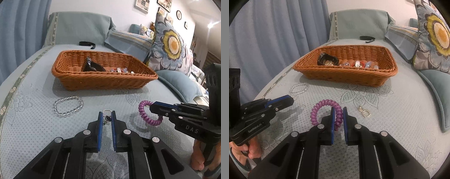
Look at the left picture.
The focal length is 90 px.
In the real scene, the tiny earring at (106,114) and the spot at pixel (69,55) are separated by 27 cm, point to point.
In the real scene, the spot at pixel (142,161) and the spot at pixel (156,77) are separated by 24 cm, point to point.
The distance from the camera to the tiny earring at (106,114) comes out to 12 cm.
